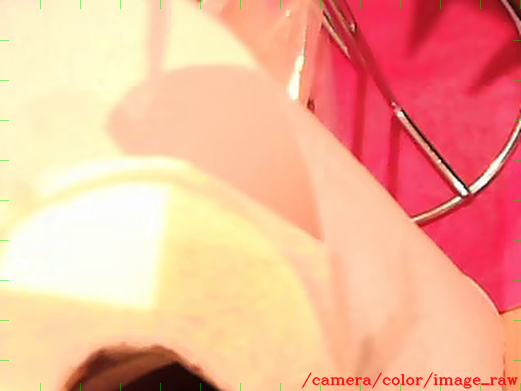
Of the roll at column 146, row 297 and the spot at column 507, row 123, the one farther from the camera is the spot at column 507, row 123.
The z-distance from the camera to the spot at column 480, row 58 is 33.2 cm.
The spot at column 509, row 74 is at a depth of 32.5 cm.
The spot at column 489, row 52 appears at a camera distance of 33.1 cm.
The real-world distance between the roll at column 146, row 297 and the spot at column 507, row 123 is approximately 25.7 cm.
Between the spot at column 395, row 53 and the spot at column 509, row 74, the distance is 5.4 cm.
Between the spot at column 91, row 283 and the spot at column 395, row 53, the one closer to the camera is the spot at column 91, row 283.
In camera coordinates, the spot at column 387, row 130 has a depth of 34.0 cm.
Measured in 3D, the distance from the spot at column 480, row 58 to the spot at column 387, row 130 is 5.1 cm.
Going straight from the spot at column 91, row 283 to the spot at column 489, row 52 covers 27.4 cm.
